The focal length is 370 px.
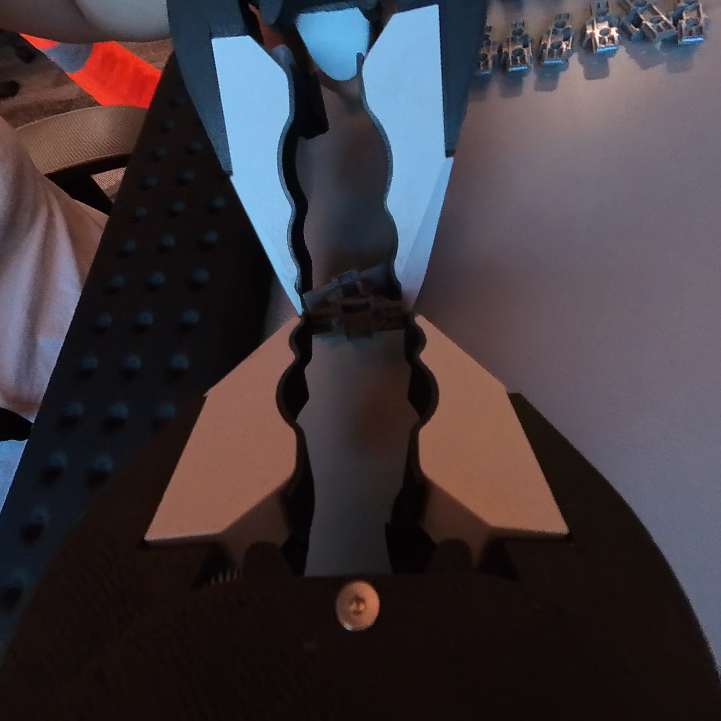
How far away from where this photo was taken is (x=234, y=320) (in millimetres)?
167

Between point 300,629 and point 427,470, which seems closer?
point 300,629

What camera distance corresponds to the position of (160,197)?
197 millimetres

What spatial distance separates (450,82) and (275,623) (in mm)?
142

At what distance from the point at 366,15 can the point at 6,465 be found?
0.27 meters

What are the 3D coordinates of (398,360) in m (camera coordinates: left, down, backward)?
(-0.017, -0.001, -0.161)

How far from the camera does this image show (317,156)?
21.1 cm

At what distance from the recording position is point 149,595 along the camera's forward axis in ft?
0.18

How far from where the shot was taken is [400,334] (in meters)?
0.17

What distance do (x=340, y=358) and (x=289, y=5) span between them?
125 millimetres

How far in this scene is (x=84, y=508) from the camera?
5.81 inches

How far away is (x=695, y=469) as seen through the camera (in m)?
0.13

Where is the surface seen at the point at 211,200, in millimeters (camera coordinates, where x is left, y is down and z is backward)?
(76, -83, -188)

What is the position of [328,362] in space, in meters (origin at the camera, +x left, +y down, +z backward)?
(0.014, 0.000, -0.168)

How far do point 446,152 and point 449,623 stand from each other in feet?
0.42

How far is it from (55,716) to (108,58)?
1299 mm

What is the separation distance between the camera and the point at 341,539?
14.4 cm

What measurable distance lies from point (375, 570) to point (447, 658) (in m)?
0.10

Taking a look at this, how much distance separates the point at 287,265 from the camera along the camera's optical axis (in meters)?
0.15
